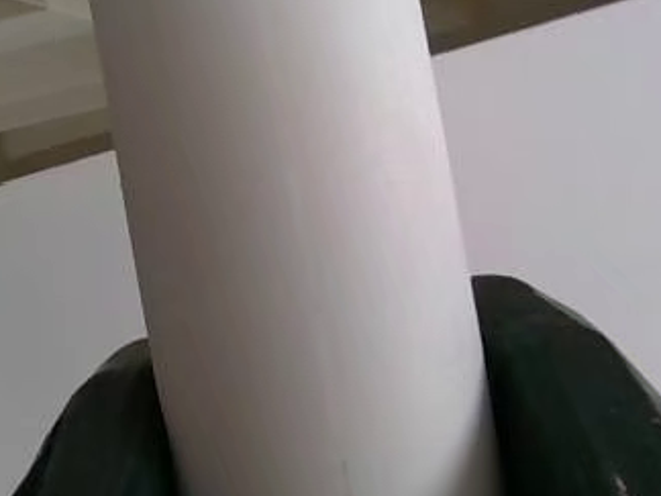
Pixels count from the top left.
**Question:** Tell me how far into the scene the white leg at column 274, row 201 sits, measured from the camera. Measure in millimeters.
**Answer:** 68

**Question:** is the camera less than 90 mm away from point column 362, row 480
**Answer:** Yes

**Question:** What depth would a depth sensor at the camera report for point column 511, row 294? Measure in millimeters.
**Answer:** 79

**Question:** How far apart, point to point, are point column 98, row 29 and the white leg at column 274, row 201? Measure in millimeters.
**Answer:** 24

